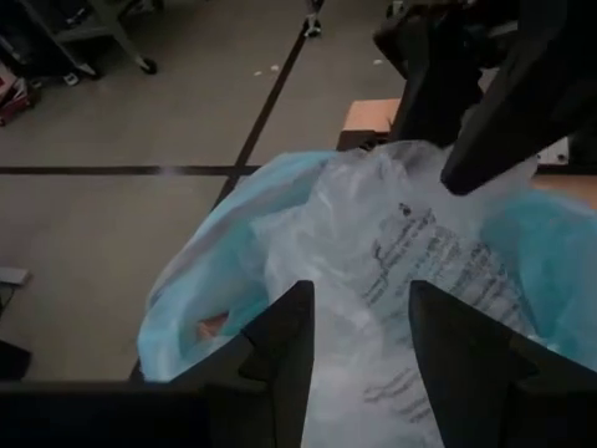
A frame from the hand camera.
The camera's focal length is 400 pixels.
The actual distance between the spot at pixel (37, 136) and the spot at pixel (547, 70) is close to 3.71 m.
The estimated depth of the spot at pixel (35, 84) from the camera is 3.62 m.
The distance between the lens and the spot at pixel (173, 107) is 2.81 m.
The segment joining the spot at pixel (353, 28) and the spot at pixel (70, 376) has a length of 2.56 m.
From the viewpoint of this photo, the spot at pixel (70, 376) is 1.73 m away.
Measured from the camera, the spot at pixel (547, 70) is 0.12 m away.
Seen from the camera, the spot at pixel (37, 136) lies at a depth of 3.17 m.
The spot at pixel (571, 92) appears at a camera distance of 0.12 m.
